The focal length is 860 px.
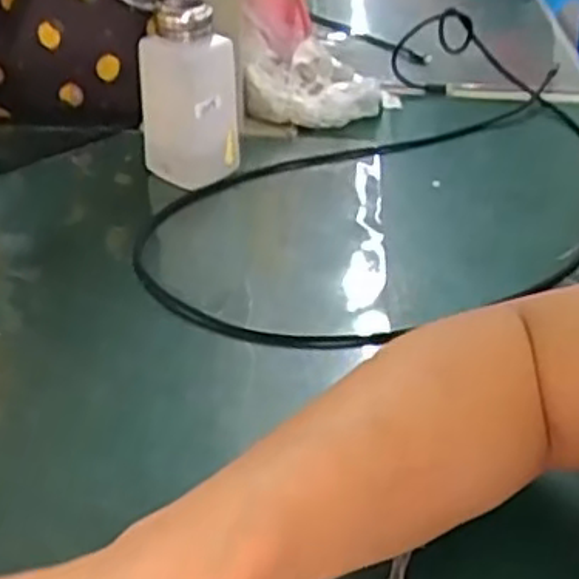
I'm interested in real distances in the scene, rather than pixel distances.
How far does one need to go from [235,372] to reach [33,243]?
305 mm

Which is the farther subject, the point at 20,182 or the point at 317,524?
the point at 20,182

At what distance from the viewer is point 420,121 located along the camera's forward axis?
74.6 cm

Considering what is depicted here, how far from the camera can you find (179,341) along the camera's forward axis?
1.611 ft

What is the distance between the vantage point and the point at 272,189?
64.8cm

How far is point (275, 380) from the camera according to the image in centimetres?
47.6

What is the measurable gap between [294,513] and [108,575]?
6.3cm

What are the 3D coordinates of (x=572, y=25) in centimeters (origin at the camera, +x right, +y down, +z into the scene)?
(82.4, -76.9, 251.7)

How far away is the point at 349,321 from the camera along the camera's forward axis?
0.51 m

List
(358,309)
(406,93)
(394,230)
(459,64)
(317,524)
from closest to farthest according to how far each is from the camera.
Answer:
(317,524)
(358,309)
(394,230)
(406,93)
(459,64)

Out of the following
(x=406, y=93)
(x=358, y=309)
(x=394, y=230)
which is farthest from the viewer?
(x=406, y=93)

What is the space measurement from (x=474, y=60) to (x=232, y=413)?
22.33 inches

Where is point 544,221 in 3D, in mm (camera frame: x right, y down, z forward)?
(180, -48, 606)

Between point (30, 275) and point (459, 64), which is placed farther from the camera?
point (459, 64)

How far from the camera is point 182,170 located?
639mm

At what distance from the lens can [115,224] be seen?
71.1 cm

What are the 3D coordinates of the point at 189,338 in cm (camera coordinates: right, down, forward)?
(-5.7, 2.8, 49.5)

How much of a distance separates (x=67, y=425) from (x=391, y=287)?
0.719 feet

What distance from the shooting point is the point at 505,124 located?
766 millimetres

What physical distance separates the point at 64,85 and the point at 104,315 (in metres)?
0.26

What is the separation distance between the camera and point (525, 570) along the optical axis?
381 millimetres

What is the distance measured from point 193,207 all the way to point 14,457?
10.12 inches
